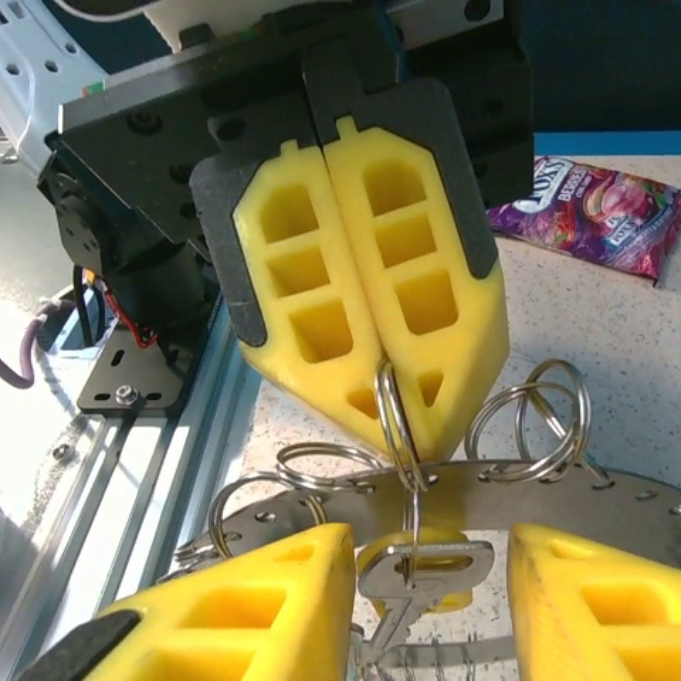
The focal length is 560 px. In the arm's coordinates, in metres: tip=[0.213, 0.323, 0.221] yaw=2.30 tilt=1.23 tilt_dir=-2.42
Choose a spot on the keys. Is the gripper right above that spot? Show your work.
Keys: at (410, 572)
Going straight down, the gripper lands at: (430, 584)
Gap right in the image ≈ -0.004 m
Gap up in the image ≈ 0.003 m
Image right, in the arm's axes = (cos(yaw), sin(yaw)) = (cos(2.30), sin(2.30)) = (-0.666, 0.746)
Image up, in the arm's axes = (-sin(yaw), cos(yaw)) = (-0.746, -0.666)
Move = gap right × image right + gap up × image up = -0.004 × (-0.666, 0.746) + 0.003 × (-0.746, -0.666) = (0.000, -0.005) m
Target = tip + move = (0.213, 0.323) + (0.000, -0.005) = (0.213, 0.318) m
Distance to move = √(0.000² + (-0.005)²) = 0.005 m
Lined up (within 0.02 m)? 0.005 < 0.02, so yes
